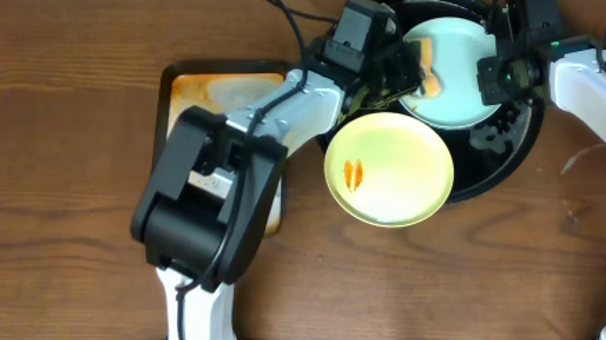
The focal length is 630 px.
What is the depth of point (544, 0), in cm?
74.9
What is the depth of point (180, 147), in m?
0.508
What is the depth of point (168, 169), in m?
0.508
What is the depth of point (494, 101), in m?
0.868
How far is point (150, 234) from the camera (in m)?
0.508
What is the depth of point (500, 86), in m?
0.869
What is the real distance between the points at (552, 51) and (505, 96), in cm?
18.8
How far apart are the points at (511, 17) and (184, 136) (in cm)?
45.1
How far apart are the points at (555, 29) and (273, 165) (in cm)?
41.7
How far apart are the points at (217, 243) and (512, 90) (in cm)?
48.5
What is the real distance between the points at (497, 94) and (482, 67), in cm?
4.3
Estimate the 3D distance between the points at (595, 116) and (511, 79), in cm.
22.5
